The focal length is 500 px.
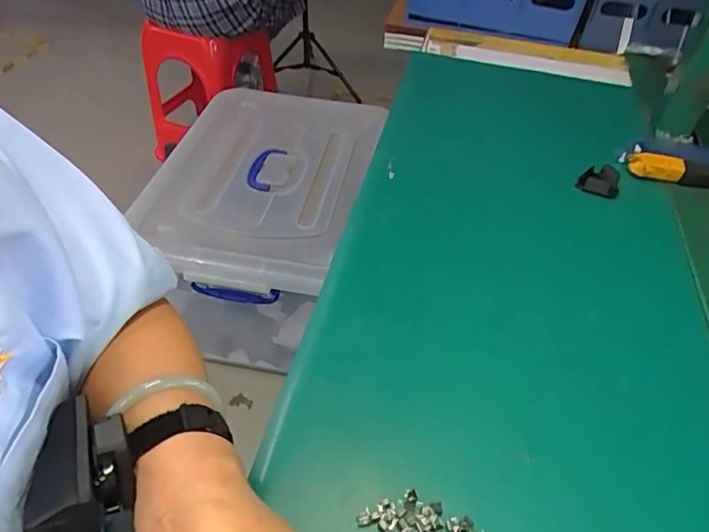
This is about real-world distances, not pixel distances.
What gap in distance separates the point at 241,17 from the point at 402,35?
0.782m

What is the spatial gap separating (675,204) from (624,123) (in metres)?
0.337

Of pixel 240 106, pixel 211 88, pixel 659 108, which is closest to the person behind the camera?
pixel 659 108

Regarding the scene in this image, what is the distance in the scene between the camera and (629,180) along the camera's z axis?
529 millimetres

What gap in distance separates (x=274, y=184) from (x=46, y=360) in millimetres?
820

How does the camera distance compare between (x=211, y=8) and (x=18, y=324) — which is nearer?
(x=18, y=324)

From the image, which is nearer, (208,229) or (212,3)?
(208,229)

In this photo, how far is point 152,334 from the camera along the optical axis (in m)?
0.314

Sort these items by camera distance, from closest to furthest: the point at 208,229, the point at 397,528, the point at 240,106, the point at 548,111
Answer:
the point at 397,528 < the point at 548,111 < the point at 208,229 < the point at 240,106

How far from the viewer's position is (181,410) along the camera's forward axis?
0.263 m

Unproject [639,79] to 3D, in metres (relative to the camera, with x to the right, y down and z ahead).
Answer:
(0.424, -0.278, 0.742)

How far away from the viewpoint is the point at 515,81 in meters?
0.719

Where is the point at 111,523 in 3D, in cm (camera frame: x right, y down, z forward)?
(-16.6, 17.5, 33.9)

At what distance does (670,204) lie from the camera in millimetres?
499

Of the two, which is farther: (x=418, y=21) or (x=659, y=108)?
(x=418, y=21)

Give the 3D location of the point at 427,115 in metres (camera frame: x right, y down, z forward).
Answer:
(0.135, -0.275, 0.912)

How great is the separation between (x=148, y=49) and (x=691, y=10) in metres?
1.425

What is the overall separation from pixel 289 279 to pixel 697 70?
2.081ft

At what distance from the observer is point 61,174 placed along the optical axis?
29.2 cm

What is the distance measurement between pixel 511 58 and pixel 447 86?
0.351 feet

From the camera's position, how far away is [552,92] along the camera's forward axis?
2.468 feet

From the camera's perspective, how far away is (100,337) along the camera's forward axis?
11.95 inches

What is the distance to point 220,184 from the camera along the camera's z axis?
3.551ft
